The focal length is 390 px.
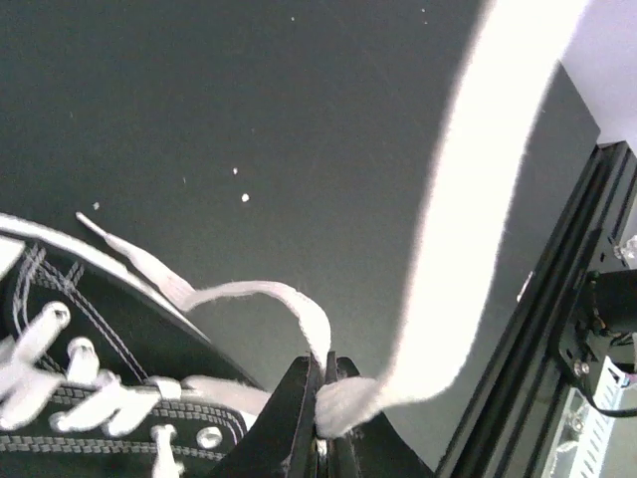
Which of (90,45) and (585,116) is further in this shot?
(585,116)

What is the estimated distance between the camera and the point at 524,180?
1.328ft

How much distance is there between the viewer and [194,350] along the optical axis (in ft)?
0.581

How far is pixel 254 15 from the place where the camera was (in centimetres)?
26.8

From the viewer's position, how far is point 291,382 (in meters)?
0.075

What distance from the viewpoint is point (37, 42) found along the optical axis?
0.194 metres

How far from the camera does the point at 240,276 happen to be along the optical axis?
0.732ft

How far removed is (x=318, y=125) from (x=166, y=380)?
19.4cm

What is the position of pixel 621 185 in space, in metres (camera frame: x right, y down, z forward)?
(0.408, -0.077, 0.521)

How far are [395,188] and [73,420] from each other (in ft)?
0.803

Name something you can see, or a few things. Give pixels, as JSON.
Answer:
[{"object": "white lace", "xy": [289, 299]}]

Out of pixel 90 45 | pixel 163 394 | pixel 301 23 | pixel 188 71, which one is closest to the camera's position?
pixel 163 394

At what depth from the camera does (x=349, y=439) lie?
56mm

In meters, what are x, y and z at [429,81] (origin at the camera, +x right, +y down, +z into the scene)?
(0.101, -0.148, 0.355)

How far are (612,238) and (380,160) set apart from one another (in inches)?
13.61

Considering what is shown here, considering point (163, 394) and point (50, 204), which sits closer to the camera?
point (163, 394)

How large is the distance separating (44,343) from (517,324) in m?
0.348

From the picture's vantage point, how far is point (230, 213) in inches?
8.98
